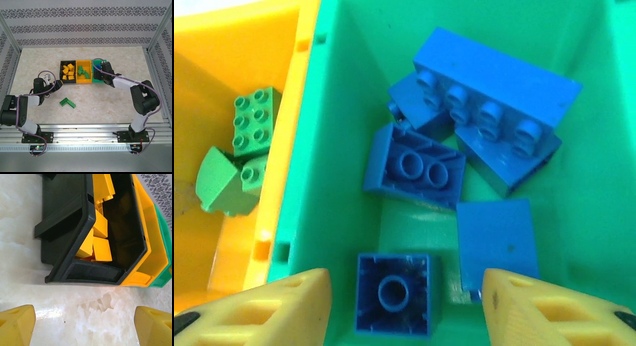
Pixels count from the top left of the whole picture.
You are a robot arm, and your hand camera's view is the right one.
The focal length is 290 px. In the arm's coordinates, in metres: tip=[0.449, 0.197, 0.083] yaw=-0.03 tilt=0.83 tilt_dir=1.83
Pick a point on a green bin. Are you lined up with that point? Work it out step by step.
Green bin: pixel (340, 87)
Where the gripper would land, going straight down: (427, 280)
Offset right in the picture ≈ -0.027 m
Offset up in the picture ≈ 0.079 m
Picture right, in the arm's axes = (cos(yaw), sin(yaw)) = (cos(-0.03), sin(-0.03)) = (1.000, -0.030)
Picture up, in the arm's axes = (-sin(yaw), cos(yaw)) = (0.030, 1.000)
Move = offset right × picture right + offset up × picture up = -0.027 × (1.000, -0.030) + 0.079 × (0.030, 1.000) = (-0.025, 0.080) m
New position = tip + move = (0.449, 0.197) + (-0.025, 0.080) = (0.424, 0.277) m
Distance to move = √((-0.025)² + 0.080²) = 0.084 m
Lined up (within 0.02 m)? 0.084 ≥ 0.02, so no
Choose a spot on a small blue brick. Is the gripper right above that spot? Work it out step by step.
Small blue brick: pixel (392, 295)
Where the gripper would land, going straight down: (427, 280)
Offset right in the picture ≈ -0.016 m
Offset up in the picture ≈ -0.006 m
Picture right, in the arm's axes = (cos(yaw), sin(yaw)) = (cos(-0.03), sin(-0.03)) = (1.000, -0.030)
Picture up, in the arm's axes = (-sin(yaw), cos(yaw)) = (0.030, 1.000)
Move = offset right × picture right + offset up × picture up = -0.016 × (1.000, -0.030) + (-0.006) × (0.030, 1.000) = (-0.016, -0.006) m
New position = tip + move = (0.449, 0.197) + (-0.016, -0.006) = (0.433, 0.191) m
Distance to move = √((-0.016)² + (-0.006)²) = 0.017 m
Lined up (within 0.02 m)? 0.017 < 0.02, so yes
